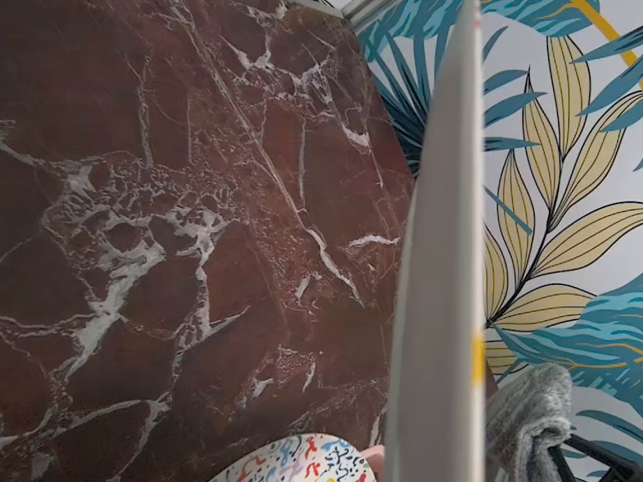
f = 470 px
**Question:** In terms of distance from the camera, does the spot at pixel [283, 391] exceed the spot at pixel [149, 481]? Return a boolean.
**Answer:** True

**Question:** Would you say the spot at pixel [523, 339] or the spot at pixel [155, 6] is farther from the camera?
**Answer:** The spot at pixel [523, 339].

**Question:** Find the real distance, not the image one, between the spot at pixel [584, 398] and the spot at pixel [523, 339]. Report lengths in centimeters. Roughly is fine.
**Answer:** About 14 cm.

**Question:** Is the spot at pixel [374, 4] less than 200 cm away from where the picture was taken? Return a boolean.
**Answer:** True

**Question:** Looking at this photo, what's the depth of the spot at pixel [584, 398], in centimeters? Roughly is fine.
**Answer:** About 73 cm.

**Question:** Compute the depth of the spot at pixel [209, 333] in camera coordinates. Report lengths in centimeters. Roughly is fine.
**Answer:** About 40 cm.

